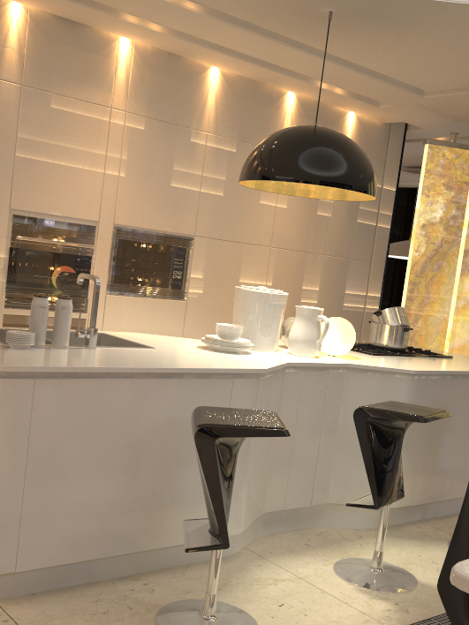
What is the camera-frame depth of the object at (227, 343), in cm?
389.2
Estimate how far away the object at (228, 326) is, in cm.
388.4
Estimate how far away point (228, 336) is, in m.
3.861
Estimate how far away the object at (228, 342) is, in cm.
389.0
